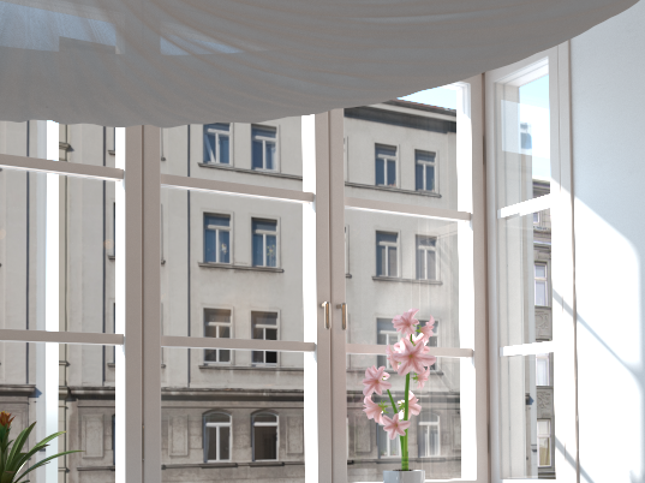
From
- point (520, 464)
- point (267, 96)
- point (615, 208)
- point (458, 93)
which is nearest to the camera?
point (267, 96)

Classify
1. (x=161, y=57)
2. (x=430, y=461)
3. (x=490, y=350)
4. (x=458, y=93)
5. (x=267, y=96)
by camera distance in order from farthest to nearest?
(x=430, y=461) > (x=458, y=93) > (x=490, y=350) > (x=267, y=96) > (x=161, y=57)

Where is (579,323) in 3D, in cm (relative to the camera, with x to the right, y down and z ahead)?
(89, 28, 365)

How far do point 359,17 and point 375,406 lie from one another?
277 cm

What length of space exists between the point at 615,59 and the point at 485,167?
75cm

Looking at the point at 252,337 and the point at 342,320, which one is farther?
the point at 252,337

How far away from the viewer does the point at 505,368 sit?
1708cm

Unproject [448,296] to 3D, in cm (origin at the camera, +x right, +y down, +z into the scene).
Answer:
(634, 273, 5327)

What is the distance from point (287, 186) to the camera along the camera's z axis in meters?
54.5

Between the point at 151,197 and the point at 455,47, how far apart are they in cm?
246

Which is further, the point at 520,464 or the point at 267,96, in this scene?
the point at 520,464

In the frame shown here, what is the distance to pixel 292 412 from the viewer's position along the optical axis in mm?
52358

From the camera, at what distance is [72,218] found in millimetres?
53969

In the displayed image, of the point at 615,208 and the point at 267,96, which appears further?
the point at 615,208

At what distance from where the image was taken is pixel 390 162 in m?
54.6

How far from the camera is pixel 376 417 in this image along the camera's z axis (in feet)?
12.1

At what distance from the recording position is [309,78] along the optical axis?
121cm

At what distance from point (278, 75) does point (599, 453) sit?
2631 millimetres

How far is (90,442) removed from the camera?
51.9 metres

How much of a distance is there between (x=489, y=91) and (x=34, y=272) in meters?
53.6

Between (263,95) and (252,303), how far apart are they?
52.5 meters

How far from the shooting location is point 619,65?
11.9 ft

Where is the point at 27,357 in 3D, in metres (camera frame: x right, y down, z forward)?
(-15.07, 5.94, 54.71)
